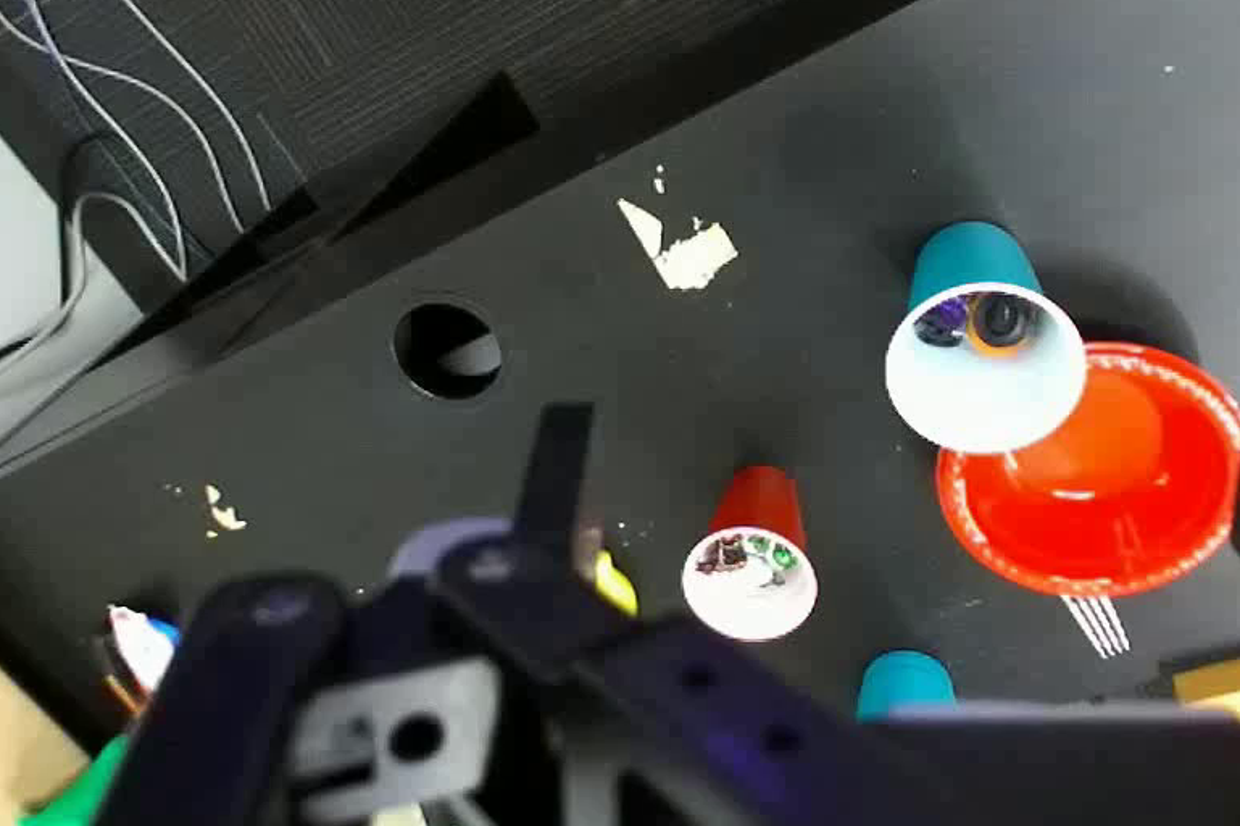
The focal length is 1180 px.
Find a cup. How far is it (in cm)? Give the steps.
Position in the image: (986, 346)
Edge pixels: (914, 265), (1036, 441)
Span in pixels = sqrt((1036 - 914)**2 + (441 - 265)**2) = 214 px
Real span ~ 12.1 cm
Distance from the camera = focal length * real span / span in pixels = 1180 * 12.1 / 214 = 66.7 cm
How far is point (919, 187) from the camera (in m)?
0.681
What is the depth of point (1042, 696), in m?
0.854
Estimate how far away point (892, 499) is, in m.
0.788
